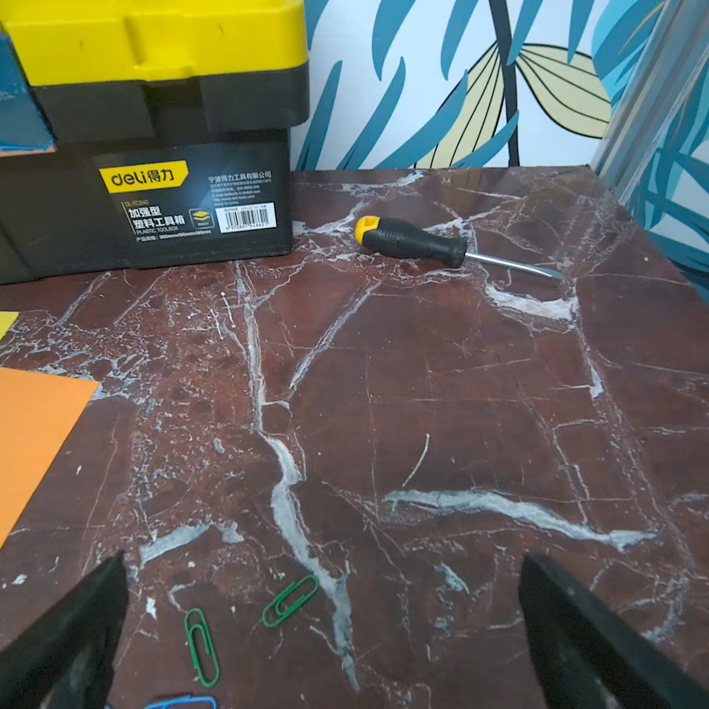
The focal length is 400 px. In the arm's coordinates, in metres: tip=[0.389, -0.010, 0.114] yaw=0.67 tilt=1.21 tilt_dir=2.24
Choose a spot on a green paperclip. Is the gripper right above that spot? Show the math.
Green paperclip: pixel (279, 607)
Going straight down, the gripper lands at: (322, 651)
Offset right in the image: about -0.020 m
Offset up in the image: about 0.016 m
Image right, in the arm's axes = (cos(yaw), sin(yaw)) = (cos(0.67), sin(0.67)) = (0.784, 0.621)
Image up, in the arm's axes = (-sin(yaw), cos(yaw)) = (-0.621, 0.784)
Move = offset right * image right + offset up * image up = -0.020 * (0.784, 0.621) + 0.016 * (-0.621, 0.784) = (-0.026, 0.000) m
Target = tip + move = (0.389, -0.010) + (-0.026, 0.000) = (0.363, -0.010) m
Distance to move = sqrt((-0.026)^2 + 0.000^2) = 0.026 m
Lined up (within 0.02 m)? 0.026 >= 0.02, so no
